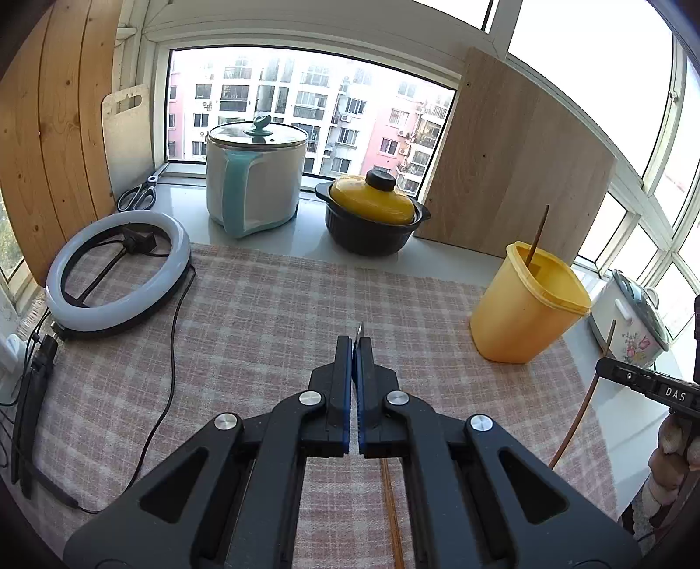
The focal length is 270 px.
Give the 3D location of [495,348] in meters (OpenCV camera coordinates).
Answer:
(0.197, 0.098, 0.322)

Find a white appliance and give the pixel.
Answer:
(630, 324)

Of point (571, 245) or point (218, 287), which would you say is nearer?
point (218, 287)

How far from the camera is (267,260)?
38.2 centimetres

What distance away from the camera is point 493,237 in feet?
1.829

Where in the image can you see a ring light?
[117, 272]

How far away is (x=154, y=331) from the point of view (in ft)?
0.808

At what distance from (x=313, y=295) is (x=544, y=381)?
38.7 centimetres

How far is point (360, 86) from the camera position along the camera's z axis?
0.458m

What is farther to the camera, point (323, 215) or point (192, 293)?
point (323, 215)

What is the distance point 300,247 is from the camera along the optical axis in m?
0.429

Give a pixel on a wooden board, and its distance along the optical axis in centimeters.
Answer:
(511,176), 47.0 centimeters

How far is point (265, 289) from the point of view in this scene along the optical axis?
1.120 feet

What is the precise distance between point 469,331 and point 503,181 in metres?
0.333

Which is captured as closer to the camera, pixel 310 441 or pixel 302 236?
pixel 310 441

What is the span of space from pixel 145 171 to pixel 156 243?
0.886 ft

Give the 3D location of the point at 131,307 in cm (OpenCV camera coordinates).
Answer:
(-24.5, 3.5, 22.4)

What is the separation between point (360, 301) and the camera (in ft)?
1.207

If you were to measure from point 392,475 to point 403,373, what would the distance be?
12.3 cm

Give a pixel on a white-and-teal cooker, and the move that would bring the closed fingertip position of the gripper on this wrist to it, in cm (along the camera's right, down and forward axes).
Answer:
(253, 180), offset (-13.6, -16.9, 21.0)

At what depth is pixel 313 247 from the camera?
17.14 inches
